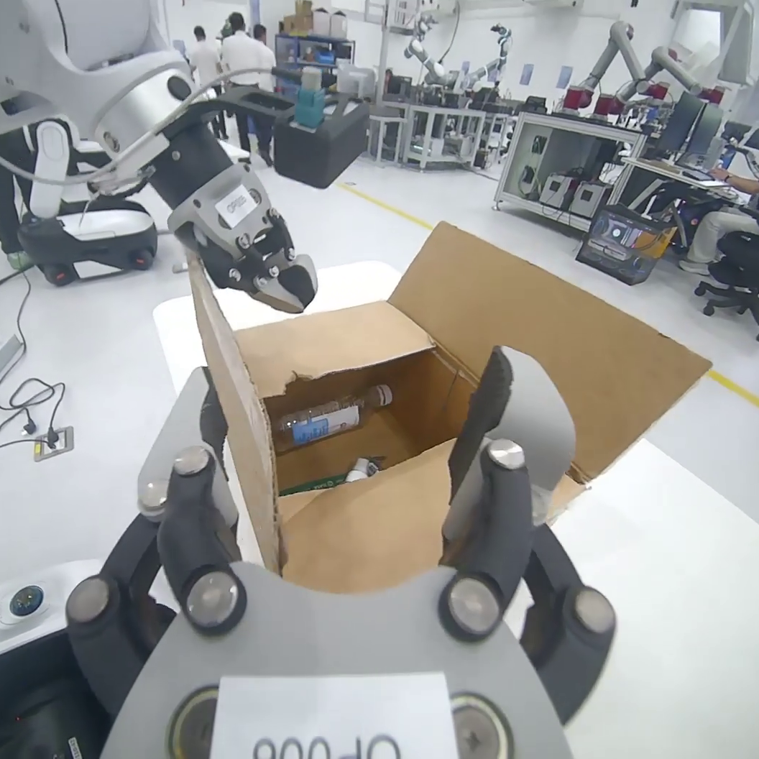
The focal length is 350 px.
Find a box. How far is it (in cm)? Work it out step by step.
Position in the image: (624, 244)
Opposite edges: (591, 225), (659, 257)
Span in the image = √((659 − 591)² + (257 − 225)²) = 75 px
Real span ≈ 49.8 cm
Distance = focal length × real span / span in the image = 350 × 49.8 / 75 = 232.4 cm
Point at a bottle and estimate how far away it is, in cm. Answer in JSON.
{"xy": [307, 425], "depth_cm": 44.0}
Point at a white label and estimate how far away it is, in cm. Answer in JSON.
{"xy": [374, 715], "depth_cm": 4.4}
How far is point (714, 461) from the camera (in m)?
1.247
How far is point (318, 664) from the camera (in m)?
0.050
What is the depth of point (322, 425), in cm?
44.8
